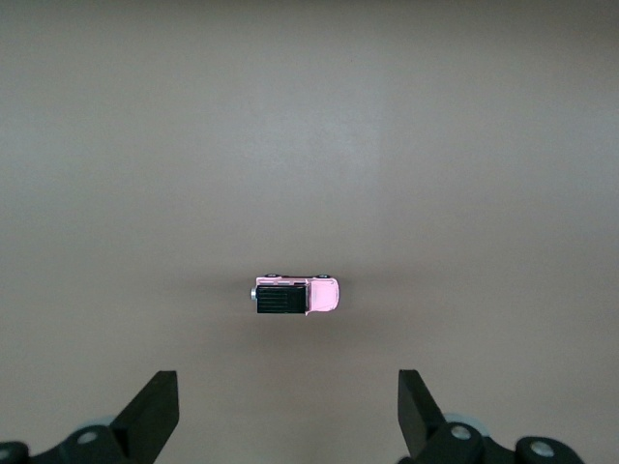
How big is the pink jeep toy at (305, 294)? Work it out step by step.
Physical size ≈ 12.8 cm
Edge pixels: (251, 293), (337, 295)
Apparent size = √((337 - 251)² + (295 - 293)²) = 86 px
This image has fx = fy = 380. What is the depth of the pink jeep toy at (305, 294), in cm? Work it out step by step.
Distance = focal length × physical size / apparent size = 380 × 12.8 / 86 = 56.6 cm
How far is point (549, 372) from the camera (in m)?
0.61
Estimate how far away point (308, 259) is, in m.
0.59
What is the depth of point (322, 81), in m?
0.57
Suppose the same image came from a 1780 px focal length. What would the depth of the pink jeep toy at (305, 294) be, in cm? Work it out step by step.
Distance = focal length × physical size / apparent size = 1780 × 12.8 / 86 = 264.9 cm
